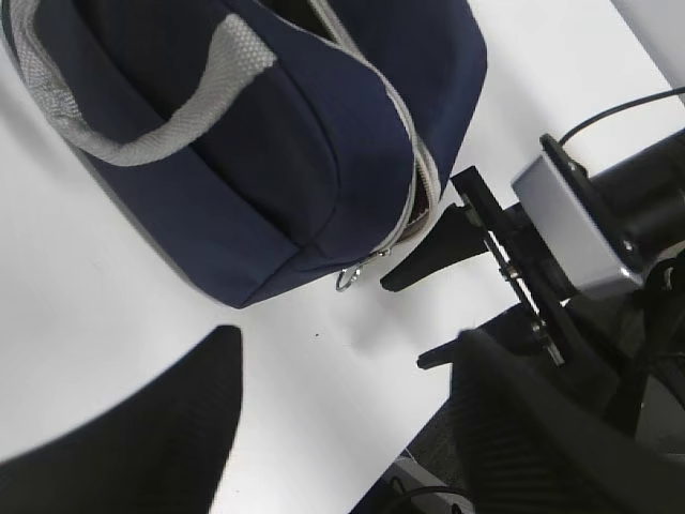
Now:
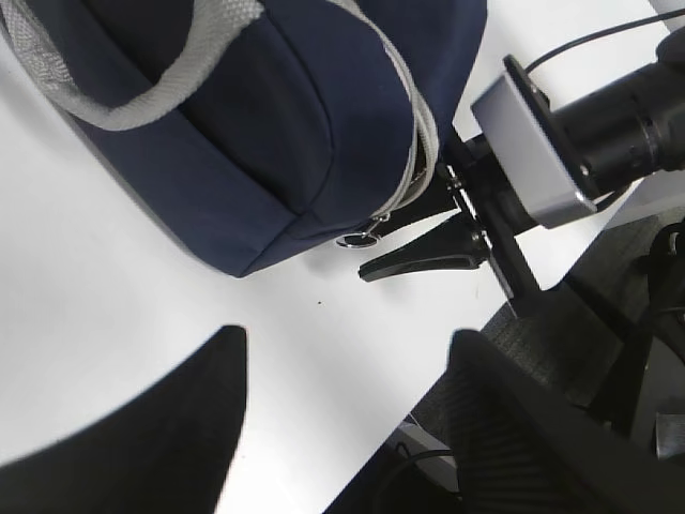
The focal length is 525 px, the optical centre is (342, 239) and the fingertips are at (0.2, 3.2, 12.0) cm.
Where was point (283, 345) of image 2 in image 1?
[279, 377]
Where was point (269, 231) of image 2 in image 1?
[271, 263]
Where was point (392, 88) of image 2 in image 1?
[393, 128]
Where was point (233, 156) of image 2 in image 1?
[238, 193]
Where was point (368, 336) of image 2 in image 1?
[365, 371]
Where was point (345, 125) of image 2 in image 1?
[351, 165]
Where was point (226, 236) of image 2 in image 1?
[227, 268]
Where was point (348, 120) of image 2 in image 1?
[354, 160]
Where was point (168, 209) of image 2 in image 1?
[170, 239]
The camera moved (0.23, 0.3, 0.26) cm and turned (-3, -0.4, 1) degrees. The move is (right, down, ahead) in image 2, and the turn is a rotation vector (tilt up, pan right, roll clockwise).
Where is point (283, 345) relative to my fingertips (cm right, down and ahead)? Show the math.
Match in image 1: (279, 377)
Lens distortion: small
Without the rotation = (279, 377) rotated by (3, 0.4, -1) degrees = (286, 349)
Parallax in y = 349 − 345 = 4 px, too small to triangulate
Depth ≈ 33.8 cm
Right of the camera = (x − centre x) × depth / focal length = (283 − 342) × 33.8 / 525 = -3.8 cm
Down from the camera = (y − centre y) × depth / focal length = (345 − 239) × 33.8 / 525 = 6.8 cm
From the fingertips = (right, down, depth) − fingertips = (-3.8, 6.8, 33.8) − (0.2, 3.2, 12.0) = (-4.0, 3.6, 21.8) cm
Between the fingers? no
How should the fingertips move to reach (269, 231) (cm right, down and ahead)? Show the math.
Match in image 1: (271, 263)
Lens distortion: small
Without the rotation = (271, 263) rotated by (3, 0.4, -1) degrees = (275, 237)
Parallax in x = 275 − 269 = 6 px, too small to triangulate
Depth ≈ 24.5 cm
Right of the camera = (x − centre x) × depth / focal length = (269 − 342) × 24.5 / 525 = -3.4 cm
Down from the camera = (y − centre y) × depth / focal length = (231 − 239) × 24.5 / 525 = -0.4 cm
From the fingertips = (right, down, depth) − fingertips = (-3.4, -0.4, 24.5) − (0.2, 3.2, 12.0) = (-3.6, -3.6, 12.5) cm
Between the fingers? no
